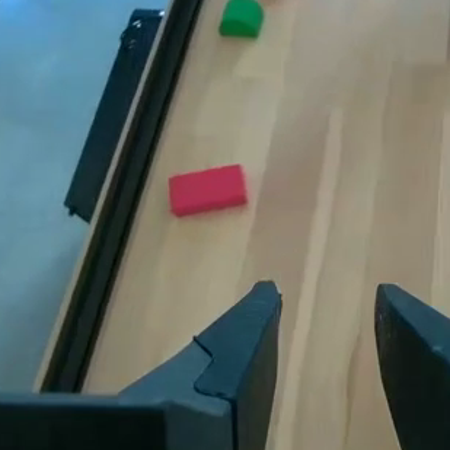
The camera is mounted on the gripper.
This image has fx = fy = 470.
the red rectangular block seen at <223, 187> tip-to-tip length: 61 millimetres
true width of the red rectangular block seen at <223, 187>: 33 millimetres
